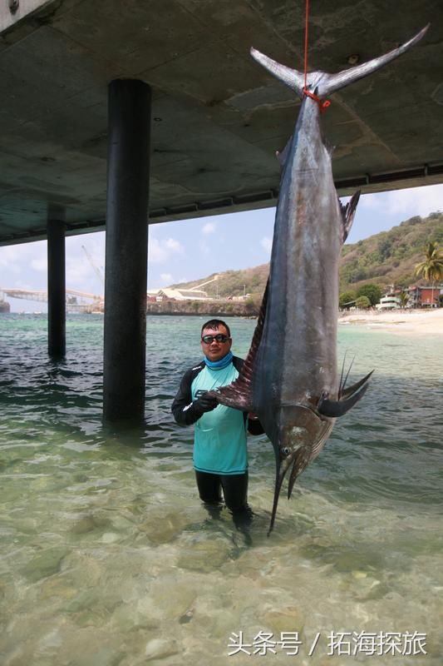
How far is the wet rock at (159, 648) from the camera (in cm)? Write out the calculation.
Edge pixels: (144, 651), (177, 649)
Actual size ≈ 21.2 cm
Size in the image = √((177 - 144)² + (651 - 649)²) = 33 px
Focal length ≈ 510 px
Distance from the camera = focal length · actual size / size in the image = 510 · 21.2 / 33 = 327.6 cm
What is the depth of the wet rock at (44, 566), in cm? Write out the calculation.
Edge pixels: (22, 574), (67, 552)
Actual size ≈ 41.4 cm
Size in the image = √((67 - 22)² + (574 - 552)²) = 50 px
Distance from the camera = focal length · actual size / size in the image = 510 · 41.4 / 50 = 422.3 cm
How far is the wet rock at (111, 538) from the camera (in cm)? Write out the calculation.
Edge pixels: (101, 538), (119, 538)
Actual size ≈ 16.7 cm
Size in the image = 119 - 101 = 18 px
Distance from the camera = focal length · actual size / size in the image = 510 · 16.7 / 18 = 473.2 cm
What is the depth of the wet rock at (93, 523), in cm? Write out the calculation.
Edge pixels: (71, 528), (110, 522)
Actual size ≈ 37.5 cm
Size in the image = √((110 - 71)² + (528 - 522)²) = 39 px
Distance from the camera = focal length · actual size / size in the image = 510 · 37.5 / 39 = 490.4 cm
